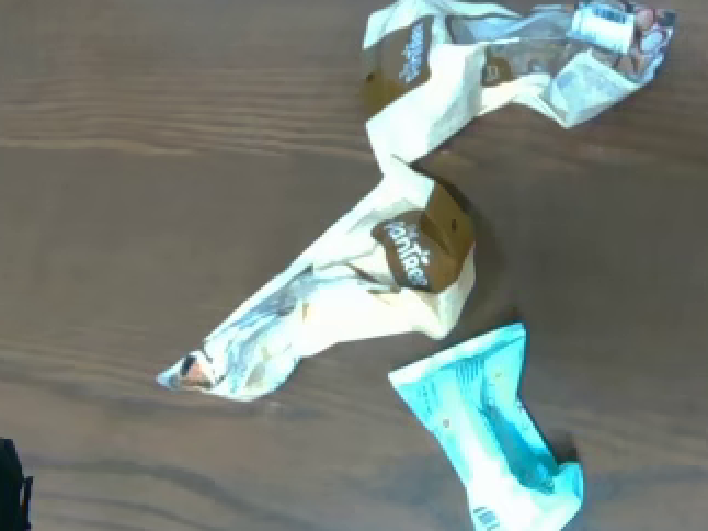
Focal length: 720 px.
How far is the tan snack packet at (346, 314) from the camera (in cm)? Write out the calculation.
True span ≈ 17.6 cm
Edges: (255, 398), (462, 209)
Span in the image = √((462 - 255)² + (398 - 209)²) = 280 px
Depth = focal length · true span / span in the image = 720 · 17.6 / 280 = 45.3 cm
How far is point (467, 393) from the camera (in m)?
0.39
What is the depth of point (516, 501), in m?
0.36
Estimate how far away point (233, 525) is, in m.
0.45
